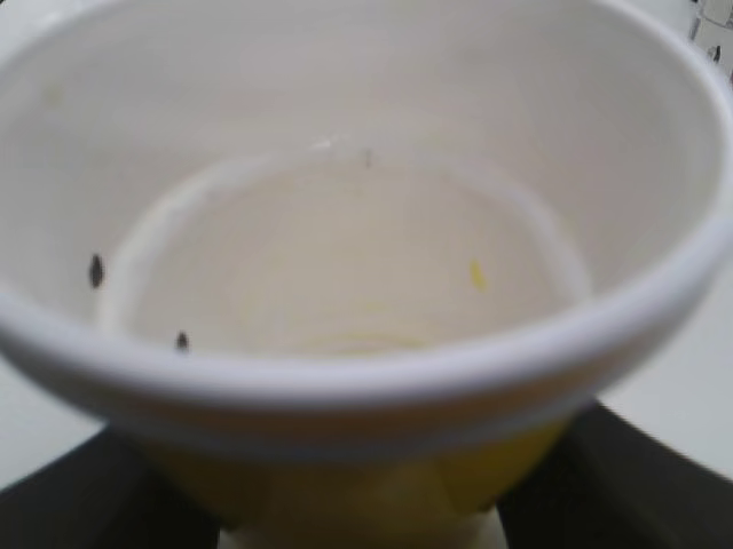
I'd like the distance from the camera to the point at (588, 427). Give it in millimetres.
~80 millimetres
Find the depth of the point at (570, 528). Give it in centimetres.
~6.8 centimetres
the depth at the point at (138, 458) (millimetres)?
~74 millimetres
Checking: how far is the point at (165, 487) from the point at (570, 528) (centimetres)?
~4.9 centimetres
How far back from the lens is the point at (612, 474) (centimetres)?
~6.8 centimetres
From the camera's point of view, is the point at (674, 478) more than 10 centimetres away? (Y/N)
N
